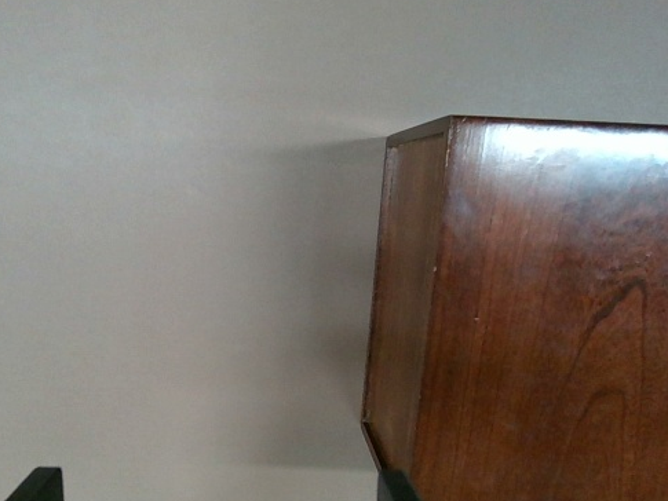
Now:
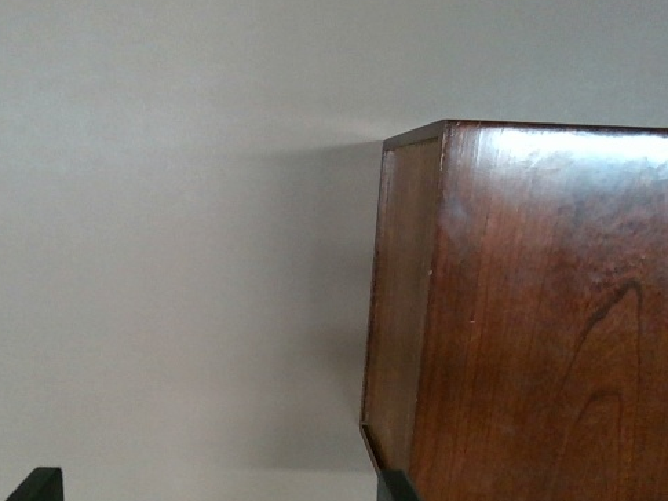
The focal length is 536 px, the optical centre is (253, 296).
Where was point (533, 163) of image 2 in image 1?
[539, 159]
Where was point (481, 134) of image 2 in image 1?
[487, 130]
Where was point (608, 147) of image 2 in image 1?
[614, 144]
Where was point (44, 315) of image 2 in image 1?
[45, 311]
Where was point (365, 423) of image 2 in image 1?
[367, 420]
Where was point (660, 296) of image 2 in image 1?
[665, 294]
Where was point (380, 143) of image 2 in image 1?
[384, 139]
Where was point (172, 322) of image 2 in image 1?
[174, 318]
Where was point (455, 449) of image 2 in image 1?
[457, 446]
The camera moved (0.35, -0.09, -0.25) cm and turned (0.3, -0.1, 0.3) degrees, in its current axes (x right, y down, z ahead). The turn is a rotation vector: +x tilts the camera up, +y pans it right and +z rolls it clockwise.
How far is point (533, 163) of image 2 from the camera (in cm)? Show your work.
Same point in image 1: (539, 159)
Lens distortion: small
Corrected for the turn = (539, 159) rotated by (-0.3, 0.1, -0.3) degrees = (539, 160)
Shift in x = 539 - 533 = 6 px, too small to triangulate
Depth by eye ≈ 39.2 cm
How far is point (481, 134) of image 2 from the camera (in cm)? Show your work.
Same point in image 1: (487, 130)
Lens distortion: small
Corrected for the turn = (487, 130) rotated by (-0.3, 0.1, -0.3) degrees = (487, 132)
Shift in x = 487 - 481 = 6 px, too small to triangulate
Depth by eye ≈ 38.9 cm
